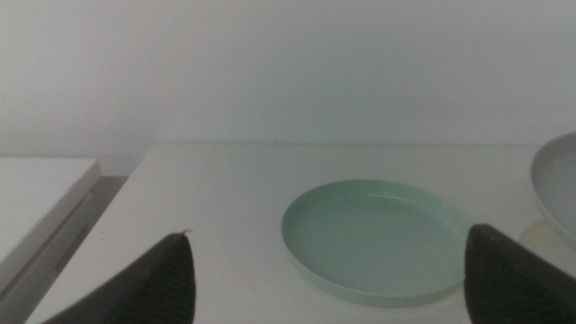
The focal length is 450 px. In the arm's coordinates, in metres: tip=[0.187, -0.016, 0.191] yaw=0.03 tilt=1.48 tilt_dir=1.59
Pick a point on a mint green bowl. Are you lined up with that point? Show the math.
Mint green bowl: pixel (375, 233)
Where the gripper would land if lowered vertically: below the picture
Offset right in the picture ~ 0.070 m
Offset up in the picture ~ 0.269 m
Picture right, in the arm's axes = (cos(yaw), sin(yaw)) = (cos(0.03), sin(0.03)) = (1.000, 0.030)
Picture up, in the arm's axes = (-sin(yaw), cos(yaw)) = (-0.030, 1.000)
Move = offset right * picture right + offset up * picture up = 0.070 * (1.000, 0.030) + 0.269 * (-0.030, 1.000) = (0.062, 0.271) m
New position = tip + move = (0.187, -0.016) + (0.062, 0.271) = (0.249, 0.255) m
Distance to move = sqrt(0.062**2 + 0.271**2) = 0.278 m
Lined up (within 0.02 m)? 0.278 >= 0.02, so no
